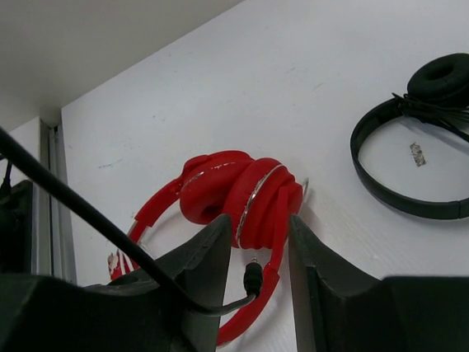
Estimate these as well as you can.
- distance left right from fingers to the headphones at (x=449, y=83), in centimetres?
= right 17.4
